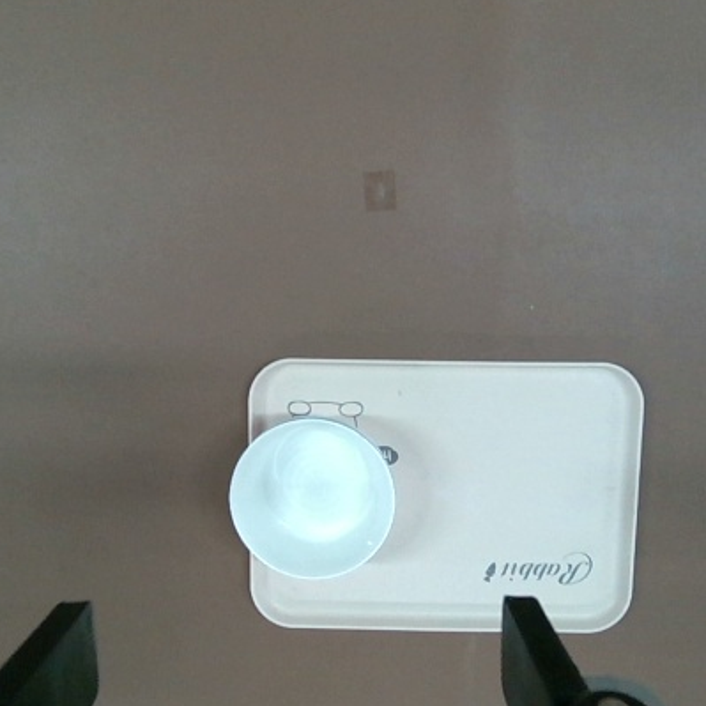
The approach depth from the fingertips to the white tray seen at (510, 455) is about 37.4 centimeters.
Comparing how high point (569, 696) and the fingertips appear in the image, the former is lower.
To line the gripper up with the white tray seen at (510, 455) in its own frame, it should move 14.0 centimeters to the right and 5.2 centimeters down.
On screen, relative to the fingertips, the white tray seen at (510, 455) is higher.
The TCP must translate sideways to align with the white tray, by 14.0 centimeters to the right.
